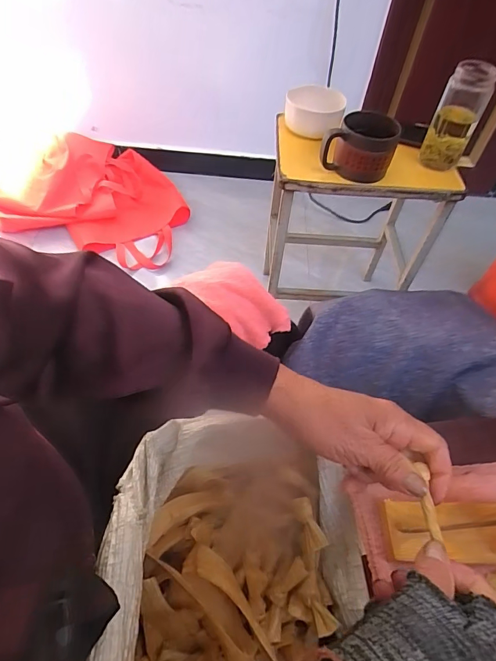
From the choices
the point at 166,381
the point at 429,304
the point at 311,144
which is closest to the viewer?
the point at 166,381

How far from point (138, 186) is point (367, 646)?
1.433 m

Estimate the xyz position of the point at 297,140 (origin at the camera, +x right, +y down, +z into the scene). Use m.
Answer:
(0.097, -0.374, 0.791)

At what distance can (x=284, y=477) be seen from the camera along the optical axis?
16.66 inches

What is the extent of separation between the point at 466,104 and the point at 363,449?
0.660 meters

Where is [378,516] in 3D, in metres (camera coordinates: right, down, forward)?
(0.117, 0.166, 0.358)

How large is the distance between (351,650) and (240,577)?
0.213 metres

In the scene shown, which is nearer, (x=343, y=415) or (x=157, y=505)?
(x=343, y=415)

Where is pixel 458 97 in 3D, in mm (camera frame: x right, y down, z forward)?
(346, -382, 658)

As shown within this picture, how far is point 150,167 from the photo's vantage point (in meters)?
1.364

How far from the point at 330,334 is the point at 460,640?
17.39 inches

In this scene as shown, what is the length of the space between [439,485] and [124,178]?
138.9cm

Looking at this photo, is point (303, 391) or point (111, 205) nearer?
point (303, 391)

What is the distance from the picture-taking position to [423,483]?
283mm

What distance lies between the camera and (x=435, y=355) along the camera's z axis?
0.581 metres

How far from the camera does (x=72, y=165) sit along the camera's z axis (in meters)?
1.358

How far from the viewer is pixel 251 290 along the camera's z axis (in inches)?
20.04

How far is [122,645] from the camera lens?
0.958 feet

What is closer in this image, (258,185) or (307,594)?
(307,594)

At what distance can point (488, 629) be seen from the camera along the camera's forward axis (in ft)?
0.731

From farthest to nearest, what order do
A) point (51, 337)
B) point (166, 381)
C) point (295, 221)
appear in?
point (295, 221), point (166, 381), point (51, 337)

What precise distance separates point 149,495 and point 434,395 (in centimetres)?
42.9

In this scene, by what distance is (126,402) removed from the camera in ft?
1.322
